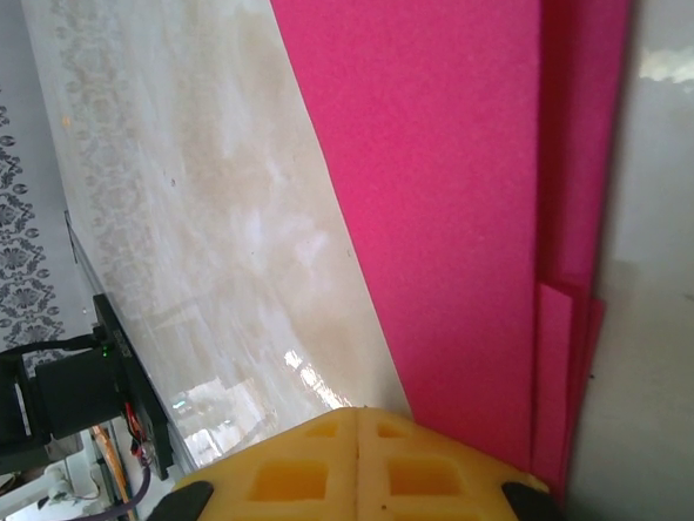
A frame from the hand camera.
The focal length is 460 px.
From where the picture was taken, the paper at <452, 182> is about 63 mm away.
Point <261, 282> appears at a camera distance of 128 mm.
Out of point <147, 162> and point <142, 251>, the one further from the camera is point <142, 251>.
The picture puts point <411, 100> at a depth of 64 mm.
The range from the camera to point <296, 39> is 83 mm.
